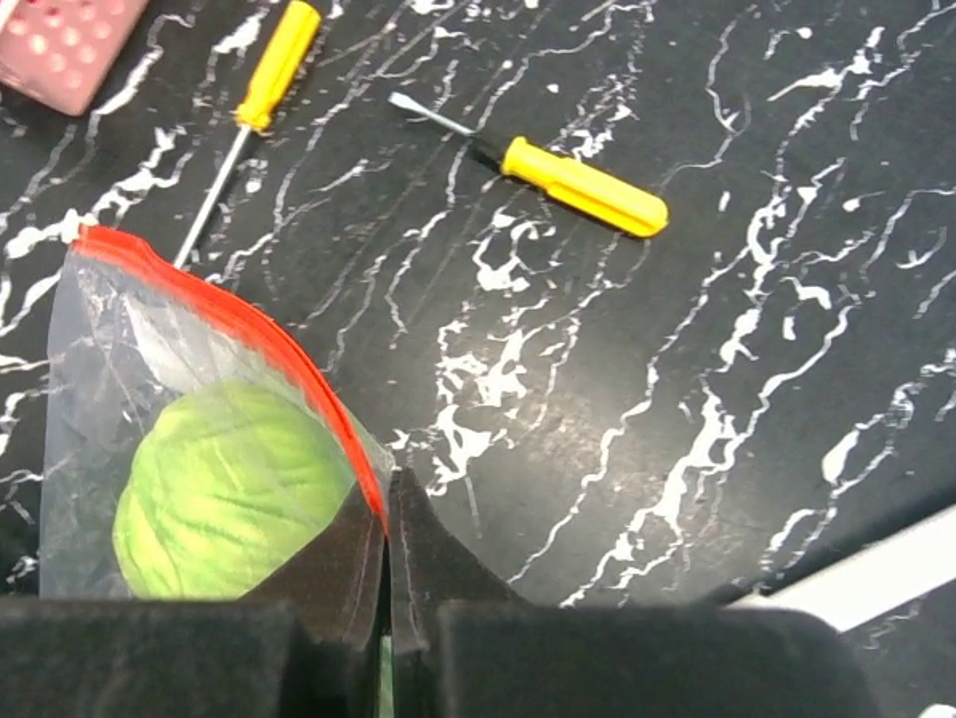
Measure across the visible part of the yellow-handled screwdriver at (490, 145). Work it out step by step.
True span ≈ 14.9 cm
Edges: (390, 100), (665, 225)
Span in the image = sqrt((665 - 390)^2 + (225 - 100)^2) = 302 px
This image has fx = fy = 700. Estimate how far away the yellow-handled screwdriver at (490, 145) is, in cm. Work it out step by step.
Distance from the camera = focal length * true span / span in the image = 700 * 14.9 / 302 = 34.5 cm
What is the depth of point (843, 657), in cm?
3.3
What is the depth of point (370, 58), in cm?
36.4
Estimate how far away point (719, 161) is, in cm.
34.1
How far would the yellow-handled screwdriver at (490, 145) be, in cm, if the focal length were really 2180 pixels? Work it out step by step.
Distance from the camera = focal length * true span / span in the image = 2180 * 14.9 / 302 = 107.6 cm
